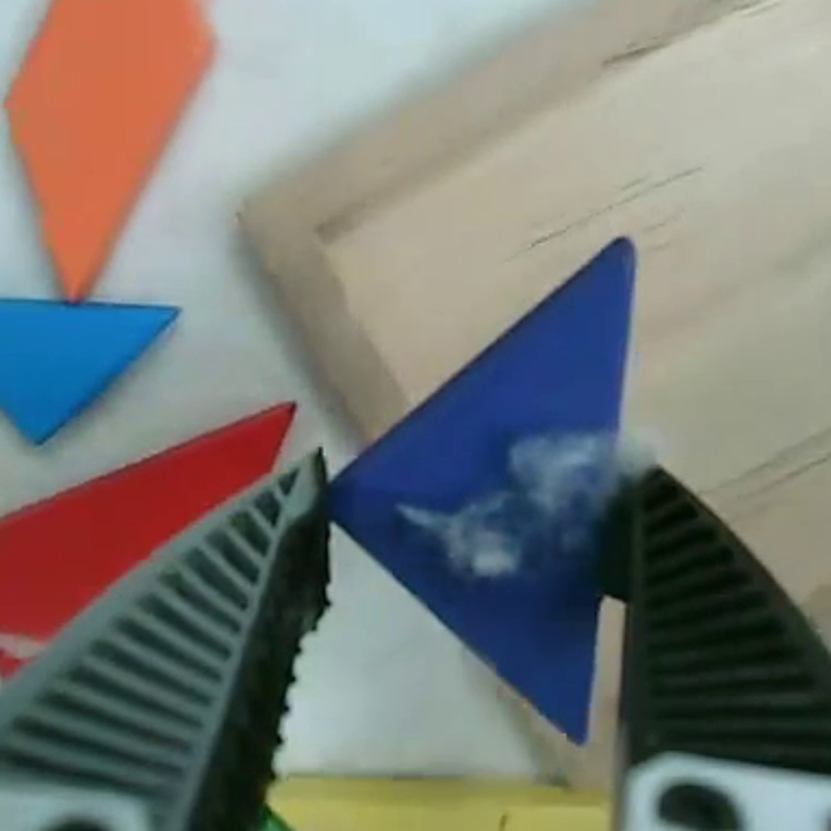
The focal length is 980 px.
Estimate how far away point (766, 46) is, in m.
0.163
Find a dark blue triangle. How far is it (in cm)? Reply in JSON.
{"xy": [500, 469], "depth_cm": 11.3}
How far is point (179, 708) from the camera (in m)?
0.086
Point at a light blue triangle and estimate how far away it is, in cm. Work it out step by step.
Position in the image: (33, 350)
Edge pixels: (32, 443), (39, 300)
Size in the image = sqrt((39 - 32)**2 + (443 - 300)**2) = 143 px
Physical size ~ 2.5 cm
Distance from the camera = focal length * physical size / size in the image = 980 * 2.5 / 143 = 17.1 cm
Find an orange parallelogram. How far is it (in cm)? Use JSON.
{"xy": [111, 68], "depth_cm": 16.4}
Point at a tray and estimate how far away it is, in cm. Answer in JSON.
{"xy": [569, 35], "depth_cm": 16.1}
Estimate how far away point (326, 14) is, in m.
0.164
